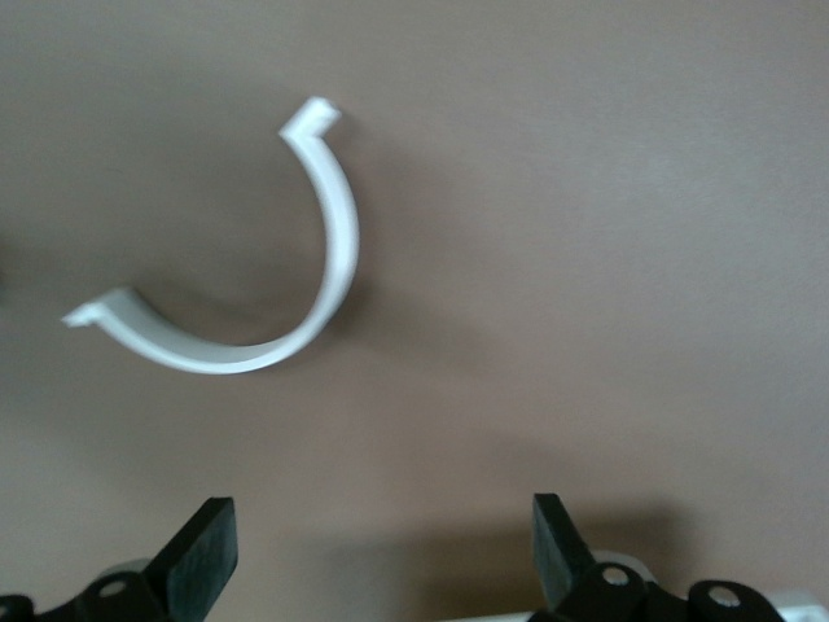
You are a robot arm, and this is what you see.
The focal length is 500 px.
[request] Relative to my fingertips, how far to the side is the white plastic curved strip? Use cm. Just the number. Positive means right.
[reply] -16.4
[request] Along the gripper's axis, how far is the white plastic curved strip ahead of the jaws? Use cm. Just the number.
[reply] 13.1
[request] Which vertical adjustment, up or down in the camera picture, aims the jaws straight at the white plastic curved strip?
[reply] up
